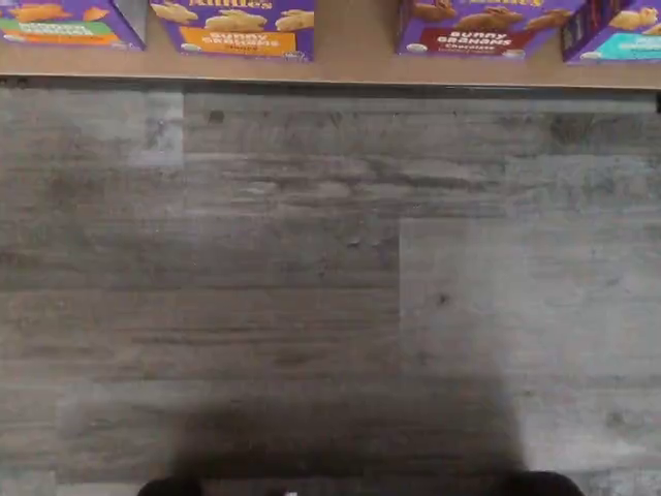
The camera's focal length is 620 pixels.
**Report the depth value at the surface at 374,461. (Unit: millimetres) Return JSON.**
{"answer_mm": 718}

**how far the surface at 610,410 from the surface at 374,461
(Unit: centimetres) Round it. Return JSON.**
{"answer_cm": 28}

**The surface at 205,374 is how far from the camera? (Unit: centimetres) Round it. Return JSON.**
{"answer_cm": 71}

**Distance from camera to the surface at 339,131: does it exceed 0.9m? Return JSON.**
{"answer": false}

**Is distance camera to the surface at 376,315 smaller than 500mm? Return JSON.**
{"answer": false}

